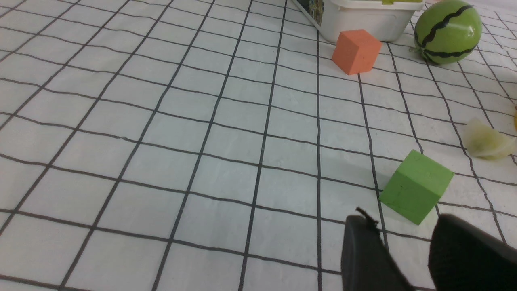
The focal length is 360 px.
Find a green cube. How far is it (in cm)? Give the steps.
Pixel: (419, 182)
Edge pixels: (399, 213), (433, 160)
Size in pixels = sqrt((433 - 399)^2 + (213 - 160)^2) = 63 px
Actual size: about 4.7 cm
Depth = focal length * actual size / size in pixels = 360 * 4.7 / 63 = 26.9 cm
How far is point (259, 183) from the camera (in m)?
0.279
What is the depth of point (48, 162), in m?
0.257
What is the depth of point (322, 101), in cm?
37.7
